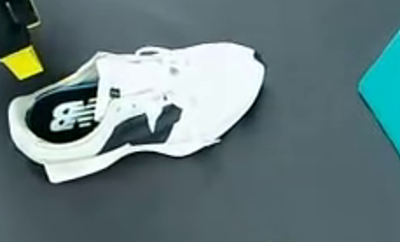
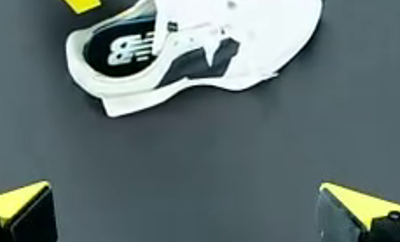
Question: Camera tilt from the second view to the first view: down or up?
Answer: up

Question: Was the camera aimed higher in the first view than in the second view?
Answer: yes

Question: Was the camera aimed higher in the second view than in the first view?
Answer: no

